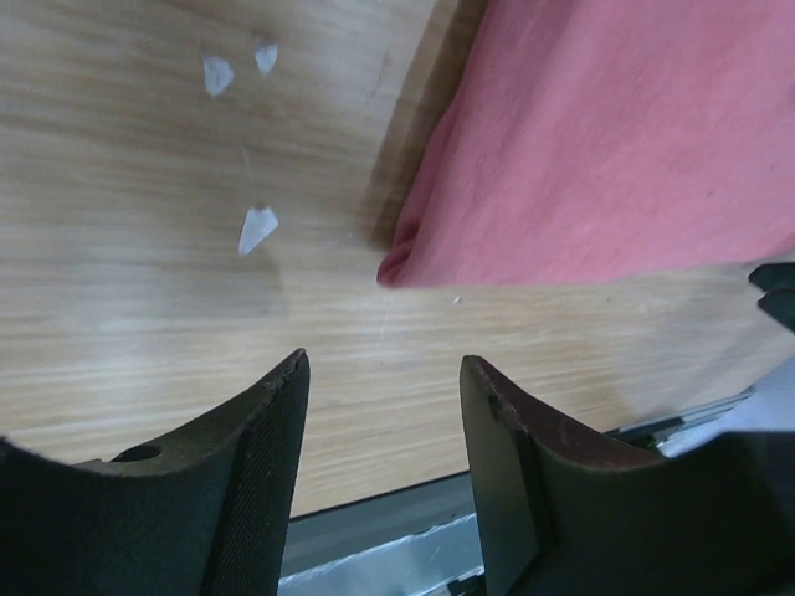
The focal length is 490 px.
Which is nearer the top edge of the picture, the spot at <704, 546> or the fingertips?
the fingertips

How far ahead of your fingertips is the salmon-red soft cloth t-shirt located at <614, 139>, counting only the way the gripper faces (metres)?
0.041 metres

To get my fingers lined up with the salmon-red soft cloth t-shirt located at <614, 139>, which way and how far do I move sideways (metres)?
right by 0.065 metres

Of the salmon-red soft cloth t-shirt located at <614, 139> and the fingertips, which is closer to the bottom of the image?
the fingertips

